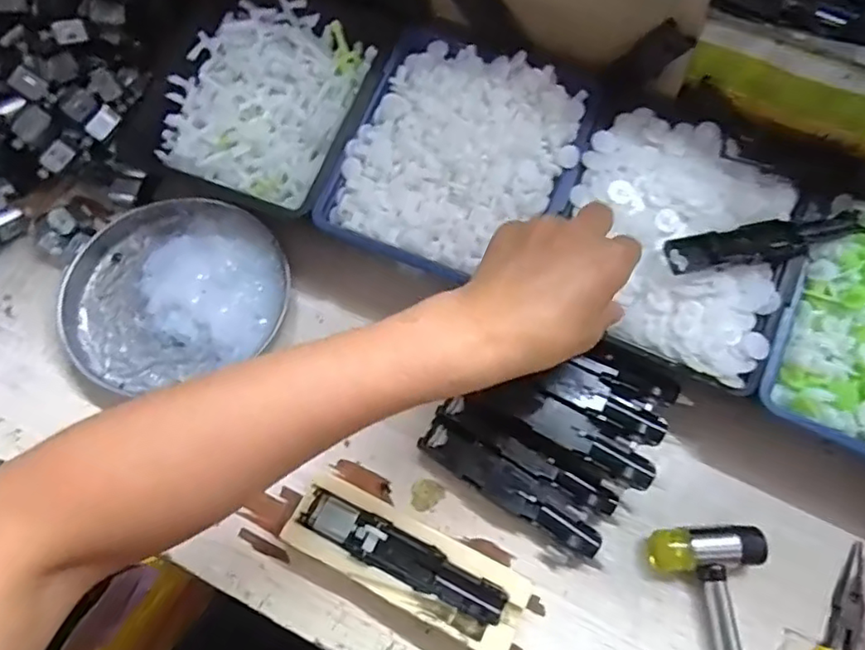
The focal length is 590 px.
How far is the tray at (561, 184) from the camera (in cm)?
38.9
